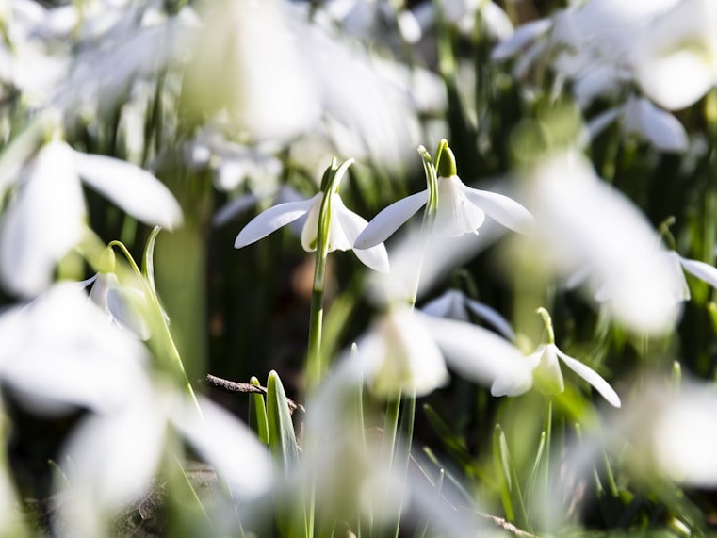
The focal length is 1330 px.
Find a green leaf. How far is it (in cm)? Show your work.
Pixel: (280, 424)
Endpoints: (271, 371), (287, 469)
Apparent span = √((287 − 271)² + (469 − 371)²) = 99 px
True span ≈ 2.0 cm
Distance from the camera = focal length × true span ÷ apparent span = 1330 × 2.0 ÷ 99 = 26.9 cm
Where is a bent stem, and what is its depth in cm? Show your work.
Pixel: (318, 278)
Endpoints: (309, 393), (334, 159)
Apparent span = √((334 − 309)² + (393 − 159)²) = 235 px
True span ≈ 4.7 cm
Distance from the camera = focal length × true span ÷ apparent span = 1330 × 4.7 ÷ 235 = 26.6 cm
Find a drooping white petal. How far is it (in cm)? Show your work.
Pixel: (40, 223)
Endpoints: (15, 293), (68, 146)
Apparent span = √((68 − 15)² + (293 − 146)²) = 156 px
True span ≈ 2.6 cm
Distance from the camera = focal length × true span ÷ apparent span = 1330 × 2.6 ÷ 156 = 22.2 cm
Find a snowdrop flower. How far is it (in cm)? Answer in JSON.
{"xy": [49, 214], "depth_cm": 22.1}
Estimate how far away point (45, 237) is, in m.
0.215
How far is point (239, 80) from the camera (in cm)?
18.6
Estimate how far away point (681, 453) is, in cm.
24.4
